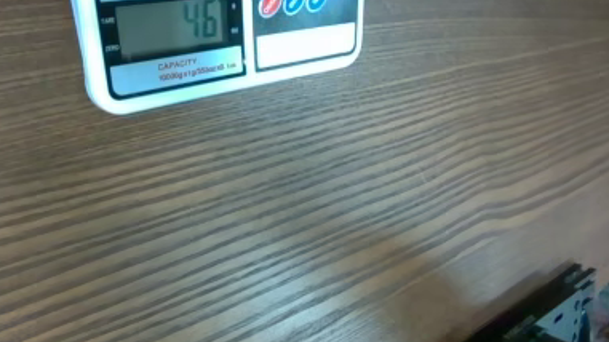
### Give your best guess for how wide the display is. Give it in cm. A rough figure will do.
2 centimetres or so.

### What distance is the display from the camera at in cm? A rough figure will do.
Estimated at 21 centimetres.

